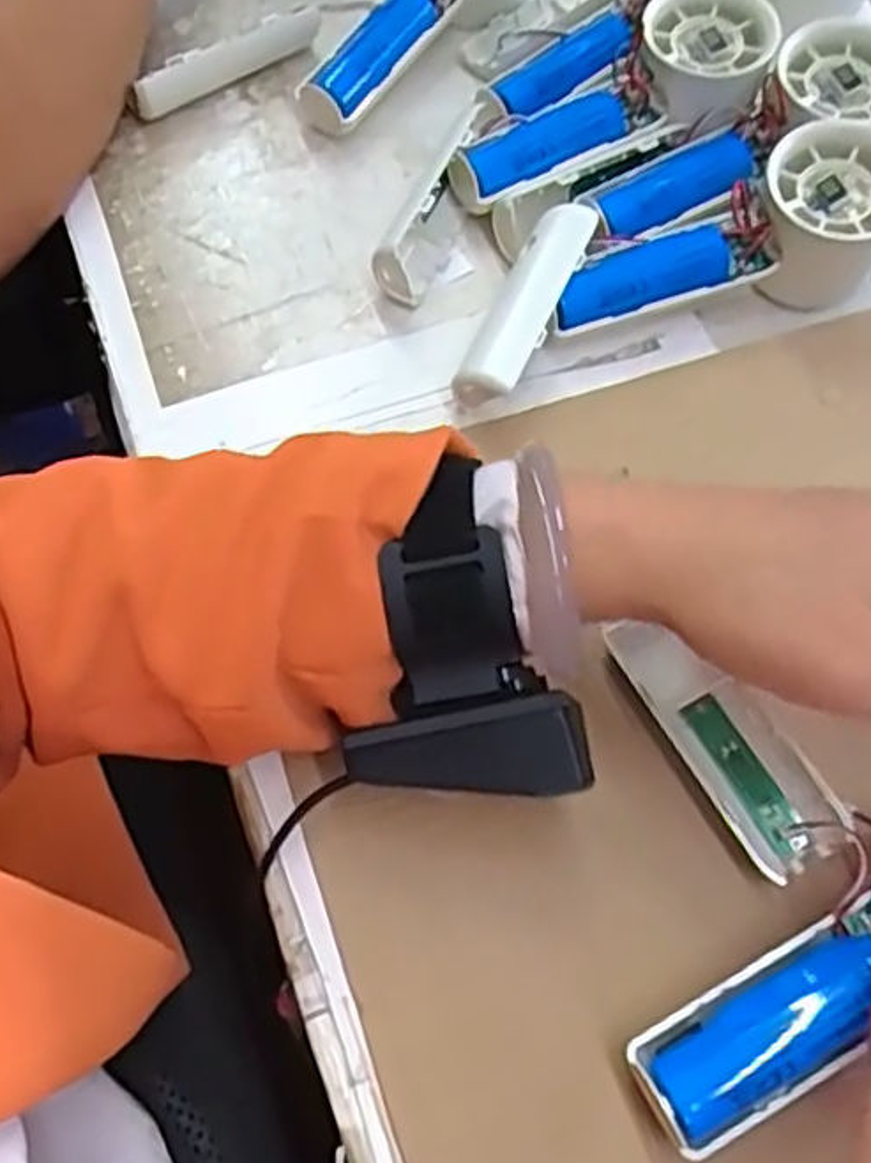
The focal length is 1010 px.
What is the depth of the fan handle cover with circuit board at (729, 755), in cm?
33.3
